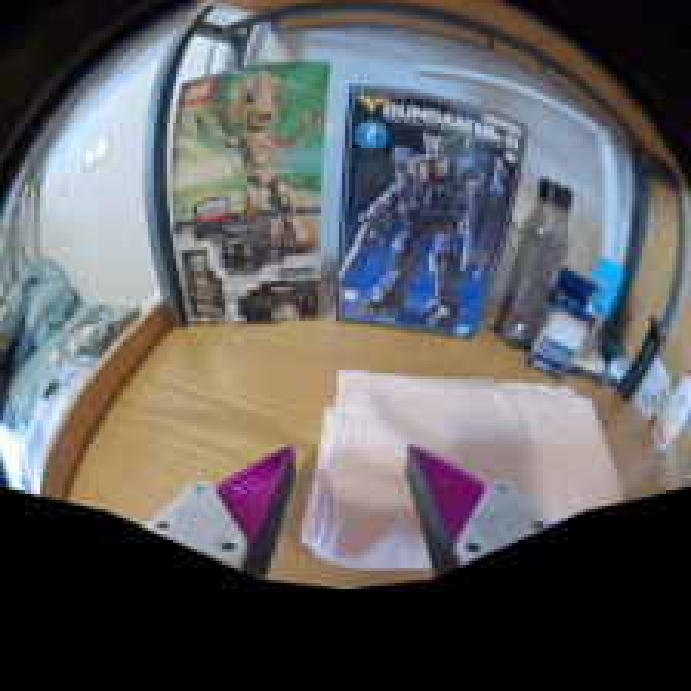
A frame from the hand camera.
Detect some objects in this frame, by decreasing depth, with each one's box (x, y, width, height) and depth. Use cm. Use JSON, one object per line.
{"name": "gray water bottle", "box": [494, 179, 80, 170], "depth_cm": 27.2}
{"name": "small blue box", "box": [524, 268, 71, 111], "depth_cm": 25.6}
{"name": "Gundam model kit box", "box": [336, 86, 192, 250], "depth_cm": 24.2}
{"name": "Gundam model kit box", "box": [170, 62, 160, 262], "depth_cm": 23.0}
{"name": "pink folded towel", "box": [302, 370, 321, 201], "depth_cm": 21.0}

